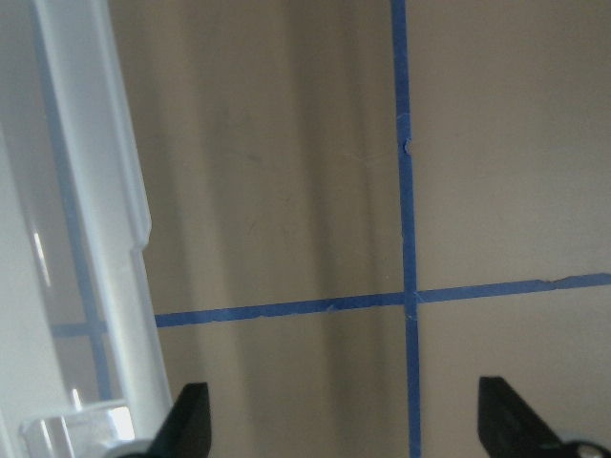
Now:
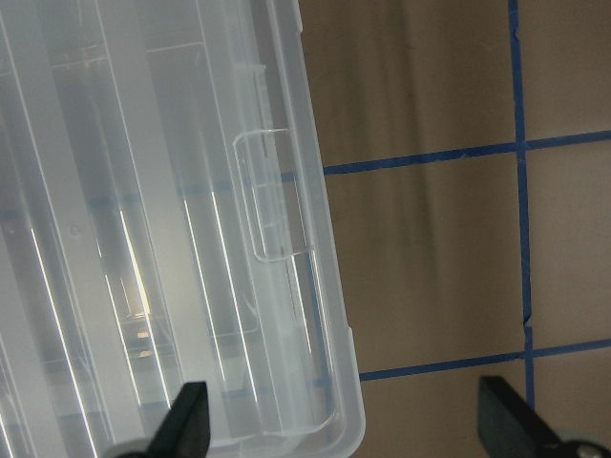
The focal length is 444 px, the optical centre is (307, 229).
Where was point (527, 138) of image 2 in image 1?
[419, 288]
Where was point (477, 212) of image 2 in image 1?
[350, 380]
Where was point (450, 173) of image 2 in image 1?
[312, 329]
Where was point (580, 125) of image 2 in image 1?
[493, 273]
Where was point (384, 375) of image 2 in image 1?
out of view
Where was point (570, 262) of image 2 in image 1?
[473, 443]
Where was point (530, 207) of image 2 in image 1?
[422, 375]
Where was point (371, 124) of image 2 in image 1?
[200, 263]
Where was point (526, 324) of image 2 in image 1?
out of view
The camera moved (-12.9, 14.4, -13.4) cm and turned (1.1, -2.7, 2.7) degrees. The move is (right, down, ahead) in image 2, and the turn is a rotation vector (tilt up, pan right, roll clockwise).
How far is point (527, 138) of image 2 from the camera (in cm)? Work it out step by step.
Same point in image 1: (419, 288)
Lens distortion: small
Corrected for the turn = (419, 288) rotated by (-1.1, 2.7, -2.7) degrees = (445, 292)
Disparity in y = 292 - 138 = 154 px
Pixels from centre = 292 - 229 = 63 px
Depth = (focal length * move down - pixels from centre * move ahead) / disparity = (444 * 14.4 - 63 * (-13.4)) / 154 = (6393.6 - (-844.2)) / 154 = 7237.8 / 154 = 47.0 cm
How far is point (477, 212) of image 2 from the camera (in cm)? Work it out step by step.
Same point in image 1: (350, 380)
Lens distortion: small
Corrected for the turn = (350, 380) rotated by (-1.1, 2.7, -2.7) degrees = (379, 388)
Disparity in y = 388 - 212 = 176 px
Pixels from centre = 388 - 229 = 159 px
Depth = (focal length * move down - pixels from centre * move ahead) / disparity = (444 * 14.4 - 159 * (-13.4)) / 176 = (6393.6 - (-2130.6)) / 176 = 8524.2 / 176 = 48.4 cm
